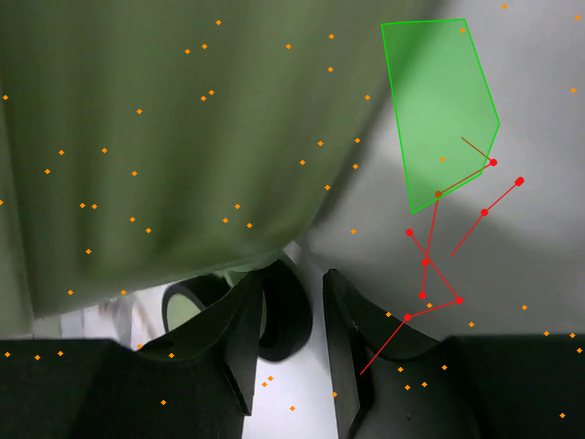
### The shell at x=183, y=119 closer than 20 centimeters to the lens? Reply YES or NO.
YES

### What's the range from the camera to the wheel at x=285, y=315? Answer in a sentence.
It's about 16.2 centimeters away.

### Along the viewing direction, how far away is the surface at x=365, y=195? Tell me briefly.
13.6 centimeters.

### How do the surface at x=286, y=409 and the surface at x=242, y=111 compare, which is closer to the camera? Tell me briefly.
The surface at x=242, y=111, by the look of it.

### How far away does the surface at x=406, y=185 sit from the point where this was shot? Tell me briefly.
Depth: 12.2 centimeters.

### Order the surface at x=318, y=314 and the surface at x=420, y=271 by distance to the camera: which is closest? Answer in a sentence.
I'd say the surface at x=420, y=271.

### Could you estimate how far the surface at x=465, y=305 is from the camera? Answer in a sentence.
The surface at x=465, y=305 sits about 11.0 centimeters away.

